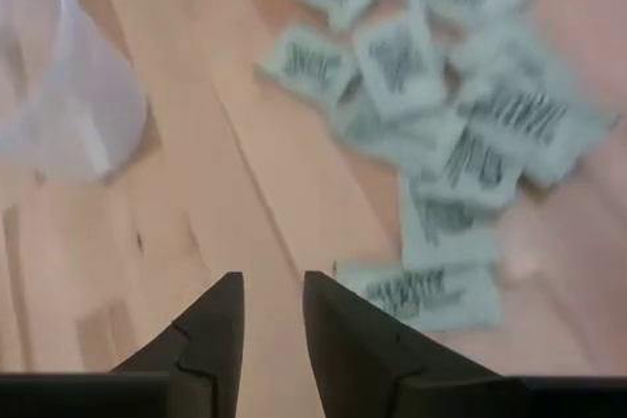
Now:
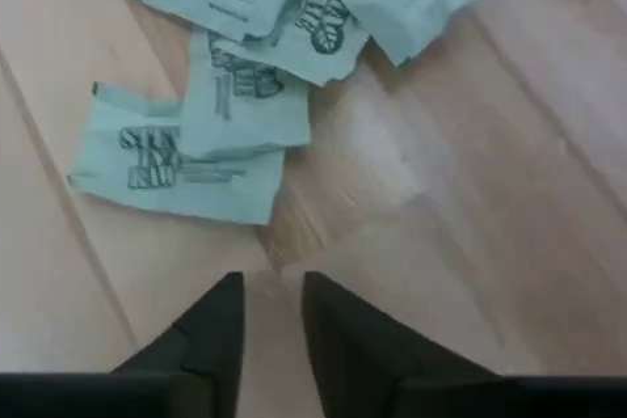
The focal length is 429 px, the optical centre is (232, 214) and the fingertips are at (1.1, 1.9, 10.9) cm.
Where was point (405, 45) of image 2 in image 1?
[548, 175]
